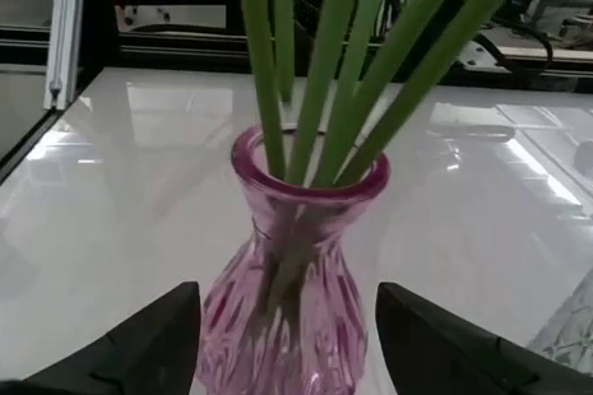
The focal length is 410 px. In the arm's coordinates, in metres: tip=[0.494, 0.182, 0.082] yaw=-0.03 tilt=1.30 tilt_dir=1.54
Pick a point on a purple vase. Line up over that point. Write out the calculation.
Purple vase: pixel (285, 335)
Going straight down, the gripper lands at: (285, 346)
Offset right in the image: about -0.001 m
Offset up in the image: about 0.003 m
Image right, in the arm's axes = (cos(yaw), sin(yaw)) = (cos(-0.03), sin(-0.03)) = (1.000, -0.030)
Image up, in the arm's axes = (-sin(yaw), cos(yaw)) = (0.030, 1.000)
Move = offset right * image right + offset up * image up = -0.001 * (1.000, -0.030) + 0.003 * (0.030, 1.000) = (-0.001, 0.003) m
New position = tip + move = (0.494, 0.182) + (-0.001, 0.003) = (0.493, 0.185) m
Length of the move = sqrt((-0.001)^2 + 0.003^2) = 0.003 m
Lined up before moving (within 0.02 m)? 0.003 < 0.02, so yes
